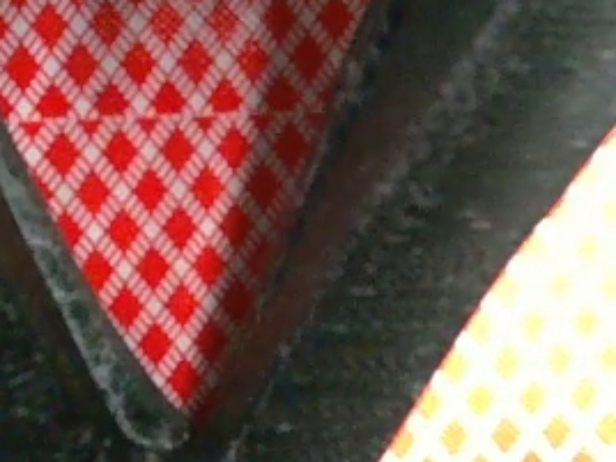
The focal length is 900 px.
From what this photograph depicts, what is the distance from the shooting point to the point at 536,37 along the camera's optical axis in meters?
0.04

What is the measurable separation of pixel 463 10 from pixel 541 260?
0.03 metres

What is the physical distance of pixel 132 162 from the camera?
2.41 inches

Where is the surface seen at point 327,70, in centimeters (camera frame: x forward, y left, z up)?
(6.4, -0.1, 1.1)

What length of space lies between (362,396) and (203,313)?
0.62 inches

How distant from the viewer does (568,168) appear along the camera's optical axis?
0.04 metres

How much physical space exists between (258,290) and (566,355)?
0.02 metres

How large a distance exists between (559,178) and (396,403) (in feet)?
0.05

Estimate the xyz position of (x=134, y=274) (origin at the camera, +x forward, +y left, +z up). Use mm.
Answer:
(63, 12, -3)

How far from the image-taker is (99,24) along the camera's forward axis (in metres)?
0.06

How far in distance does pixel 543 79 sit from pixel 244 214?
0.090 ft

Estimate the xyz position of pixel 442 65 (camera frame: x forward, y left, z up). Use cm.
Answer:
(4.2, -0.6, 0.8)

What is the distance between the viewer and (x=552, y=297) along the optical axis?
0.219 ft

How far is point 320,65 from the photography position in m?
0.06

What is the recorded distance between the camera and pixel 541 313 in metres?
0.07

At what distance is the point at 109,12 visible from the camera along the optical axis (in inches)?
2.40

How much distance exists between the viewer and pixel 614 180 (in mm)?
66
